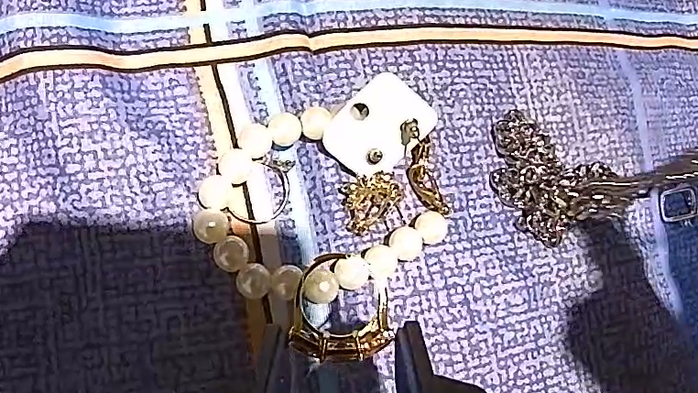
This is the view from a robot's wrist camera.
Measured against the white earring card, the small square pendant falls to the right in the image.
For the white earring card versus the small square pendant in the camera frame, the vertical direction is up.
